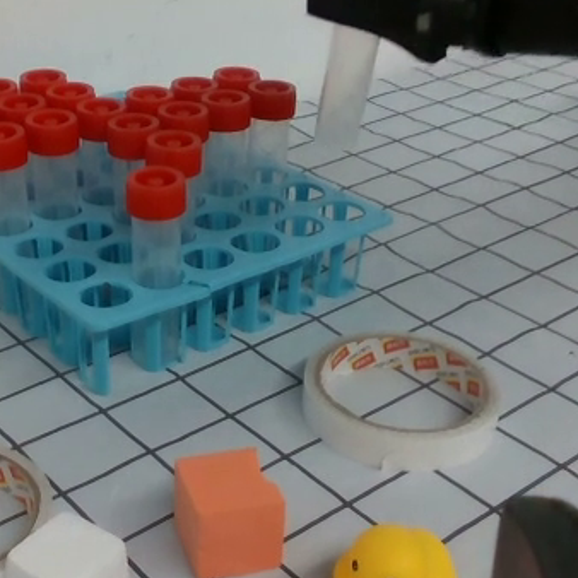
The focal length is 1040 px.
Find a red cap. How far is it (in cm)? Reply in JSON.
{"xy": [153, 192], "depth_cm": 49.2}
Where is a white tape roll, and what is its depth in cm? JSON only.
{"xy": [385, 448], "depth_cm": 47.7}
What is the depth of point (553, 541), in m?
0.10
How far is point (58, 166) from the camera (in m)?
0.58
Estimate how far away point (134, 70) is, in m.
0.81
